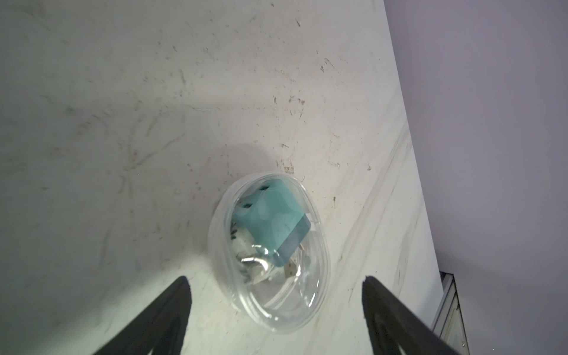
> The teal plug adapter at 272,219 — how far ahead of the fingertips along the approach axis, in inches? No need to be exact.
Something like 2 in.
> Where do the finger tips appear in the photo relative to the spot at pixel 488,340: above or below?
In the photo, the finger tips are above the spot at pixel 488,340.
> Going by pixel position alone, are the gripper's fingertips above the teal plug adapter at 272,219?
No.
